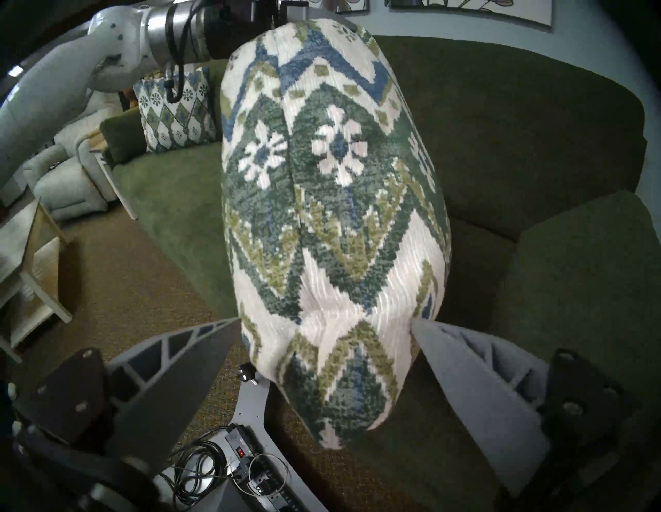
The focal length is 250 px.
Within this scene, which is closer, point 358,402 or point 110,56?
point 358,402

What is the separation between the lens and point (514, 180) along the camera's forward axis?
0.516m

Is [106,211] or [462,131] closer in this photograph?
[462,131]

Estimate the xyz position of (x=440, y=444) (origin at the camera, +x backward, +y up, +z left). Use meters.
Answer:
(-0.304, -0.262, -0.157)

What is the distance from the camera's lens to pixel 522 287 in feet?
1.123

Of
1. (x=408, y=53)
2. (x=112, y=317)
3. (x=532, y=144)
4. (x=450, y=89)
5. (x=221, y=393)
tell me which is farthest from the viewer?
(x=112, y=317)

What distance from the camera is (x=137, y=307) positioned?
3.872 ft

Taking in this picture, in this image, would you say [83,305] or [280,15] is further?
[83,305]

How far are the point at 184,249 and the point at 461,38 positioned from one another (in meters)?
1.152

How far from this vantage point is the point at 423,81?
59.3 cm

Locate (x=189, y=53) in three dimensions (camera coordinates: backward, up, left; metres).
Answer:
(-0.237, 0.224, 0.152)

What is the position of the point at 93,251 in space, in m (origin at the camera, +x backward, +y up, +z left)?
(-1.545, 0.017, 1.654)

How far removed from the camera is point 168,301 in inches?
47.05

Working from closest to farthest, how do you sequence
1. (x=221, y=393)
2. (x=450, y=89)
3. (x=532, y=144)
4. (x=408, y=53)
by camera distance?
(x=532, y=144)
(x=450, y=89)
(x=408, y=53)
(x=221, y=393)

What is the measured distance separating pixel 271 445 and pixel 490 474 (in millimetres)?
614

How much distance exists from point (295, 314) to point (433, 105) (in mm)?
685

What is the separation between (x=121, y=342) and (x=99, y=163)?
4.315 ft

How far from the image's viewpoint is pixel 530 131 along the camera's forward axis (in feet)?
1.532

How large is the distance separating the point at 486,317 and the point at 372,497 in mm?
645

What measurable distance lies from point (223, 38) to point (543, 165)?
62.6 cm

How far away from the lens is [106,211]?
76.19 inches

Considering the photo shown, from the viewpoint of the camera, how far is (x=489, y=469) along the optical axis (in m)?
0.264

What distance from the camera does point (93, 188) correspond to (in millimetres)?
1744
